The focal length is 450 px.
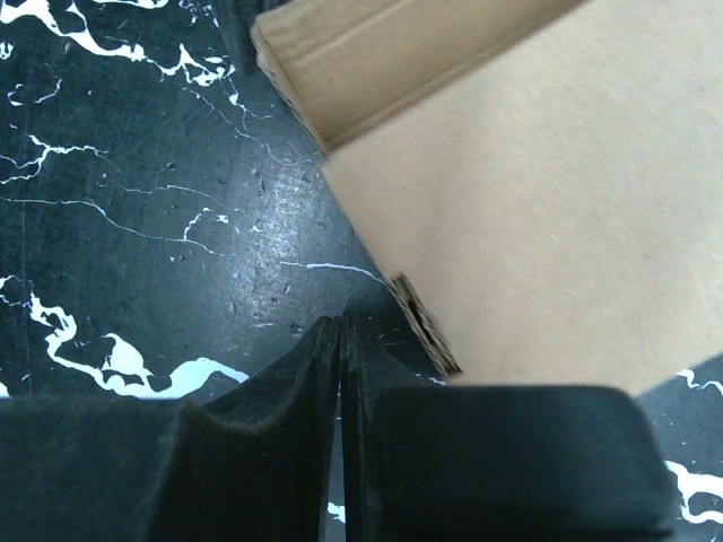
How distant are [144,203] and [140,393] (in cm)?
7.5

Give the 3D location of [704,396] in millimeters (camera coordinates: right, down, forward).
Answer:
(126, 45, 162)

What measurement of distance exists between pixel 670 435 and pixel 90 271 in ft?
0.757

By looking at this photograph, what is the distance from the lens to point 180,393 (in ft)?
0.576

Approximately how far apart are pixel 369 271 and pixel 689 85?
10.7 cm

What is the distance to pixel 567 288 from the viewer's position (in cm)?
10.8

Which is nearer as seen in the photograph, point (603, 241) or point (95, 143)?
point (603, 241)

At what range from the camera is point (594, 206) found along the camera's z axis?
0.107 metres

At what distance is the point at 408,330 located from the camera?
6.59 inches

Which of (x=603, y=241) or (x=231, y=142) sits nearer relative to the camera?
(x=603, y=241)

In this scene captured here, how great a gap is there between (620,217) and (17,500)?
0.119 meters

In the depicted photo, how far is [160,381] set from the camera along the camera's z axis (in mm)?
176

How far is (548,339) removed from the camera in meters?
0.110

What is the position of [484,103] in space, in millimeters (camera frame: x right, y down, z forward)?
(28, -40, 103)

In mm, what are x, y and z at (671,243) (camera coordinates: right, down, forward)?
(76, -8, 107)

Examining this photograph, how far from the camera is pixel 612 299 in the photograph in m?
0.108

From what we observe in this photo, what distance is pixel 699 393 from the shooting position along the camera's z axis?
162mm

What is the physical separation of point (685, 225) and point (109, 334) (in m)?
0.196

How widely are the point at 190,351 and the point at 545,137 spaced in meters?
0.145

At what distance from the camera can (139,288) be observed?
0.173 m

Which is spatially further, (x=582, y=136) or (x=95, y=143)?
(x=95, y=143)
